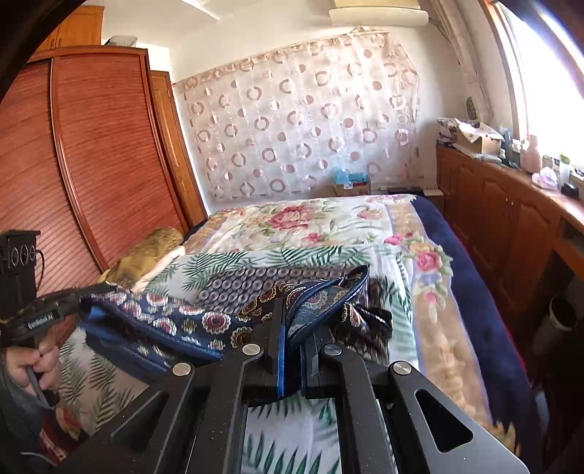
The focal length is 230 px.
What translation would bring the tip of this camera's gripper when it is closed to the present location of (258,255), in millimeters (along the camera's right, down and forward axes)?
(-68, -27, 359)

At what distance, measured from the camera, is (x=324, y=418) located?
184 millimetres

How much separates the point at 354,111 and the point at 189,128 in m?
1.663

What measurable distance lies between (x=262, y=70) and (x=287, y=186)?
1.175m

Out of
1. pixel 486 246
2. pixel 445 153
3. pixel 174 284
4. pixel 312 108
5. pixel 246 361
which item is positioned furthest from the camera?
pixel 312 108

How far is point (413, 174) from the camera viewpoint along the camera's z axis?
1.769 m

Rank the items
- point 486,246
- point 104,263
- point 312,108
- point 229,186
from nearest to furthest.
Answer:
point 104,263, point 486,246, point 312,108, point 229,186

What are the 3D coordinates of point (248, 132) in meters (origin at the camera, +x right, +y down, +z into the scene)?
(-0.399, -1.118, 1.930)

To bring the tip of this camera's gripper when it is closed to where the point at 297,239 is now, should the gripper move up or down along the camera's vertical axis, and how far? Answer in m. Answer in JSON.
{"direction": "up", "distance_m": 0.090}

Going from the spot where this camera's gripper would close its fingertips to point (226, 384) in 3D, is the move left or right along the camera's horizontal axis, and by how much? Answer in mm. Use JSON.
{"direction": "left", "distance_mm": 21}

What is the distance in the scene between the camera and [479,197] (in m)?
1.080

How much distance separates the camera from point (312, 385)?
65mm

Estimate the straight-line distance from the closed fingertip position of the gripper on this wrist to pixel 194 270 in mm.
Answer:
417

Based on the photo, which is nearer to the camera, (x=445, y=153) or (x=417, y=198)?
(x=417, y=198)

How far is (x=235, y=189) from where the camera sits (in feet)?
7.444

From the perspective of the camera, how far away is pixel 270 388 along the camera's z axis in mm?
64

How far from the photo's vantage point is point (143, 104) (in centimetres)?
98.2

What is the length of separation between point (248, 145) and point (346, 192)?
102.3 cm

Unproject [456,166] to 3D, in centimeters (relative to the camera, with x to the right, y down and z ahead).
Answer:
(127.5, -65.0, 133.2)

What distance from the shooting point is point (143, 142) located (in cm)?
104.8

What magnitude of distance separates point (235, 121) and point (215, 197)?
86.6 centimetres

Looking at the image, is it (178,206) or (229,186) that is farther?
(229,186)

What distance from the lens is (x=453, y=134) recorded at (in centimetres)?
126.5

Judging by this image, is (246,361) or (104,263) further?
(104,263)

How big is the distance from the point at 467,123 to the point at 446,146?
13.10 inches

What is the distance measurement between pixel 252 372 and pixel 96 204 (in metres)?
1.191

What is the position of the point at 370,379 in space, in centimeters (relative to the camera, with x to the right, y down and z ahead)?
(2.7, 4.3, 6.4)
